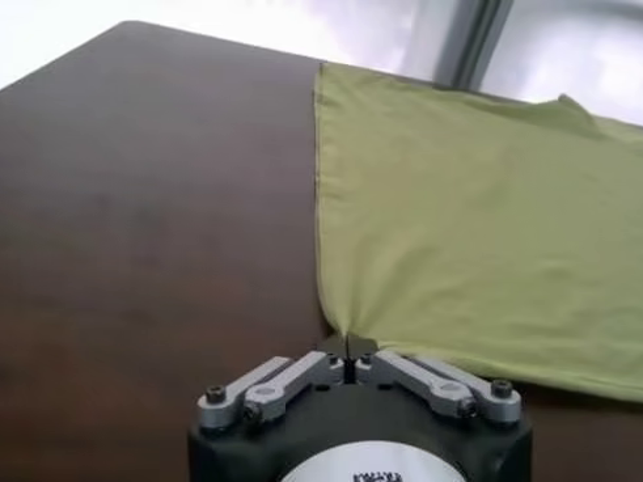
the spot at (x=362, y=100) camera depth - 568 millimetres
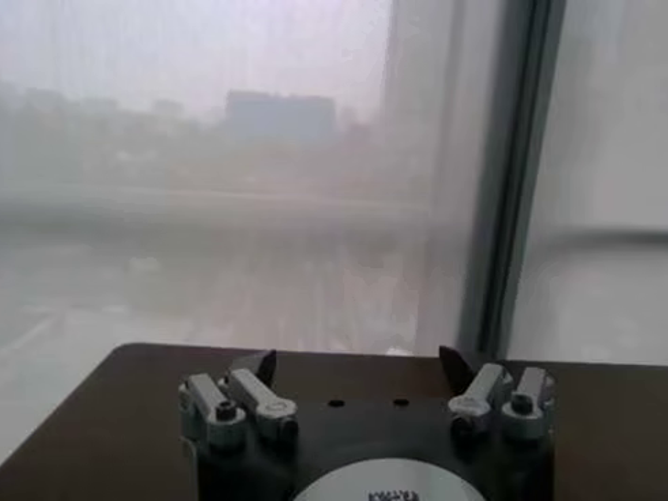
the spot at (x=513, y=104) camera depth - 684 millimetres
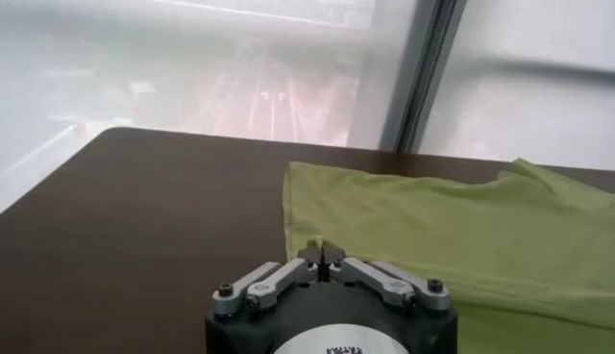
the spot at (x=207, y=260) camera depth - 358 millimetres
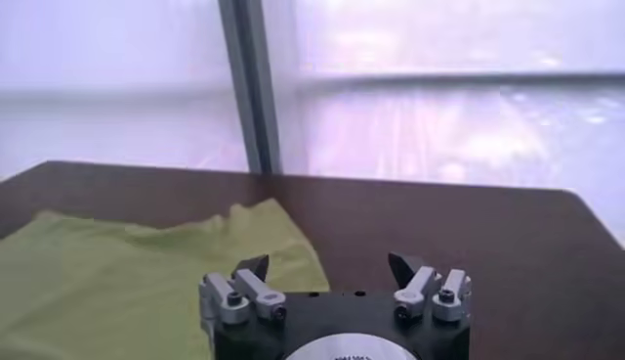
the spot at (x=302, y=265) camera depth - 520 millimetres
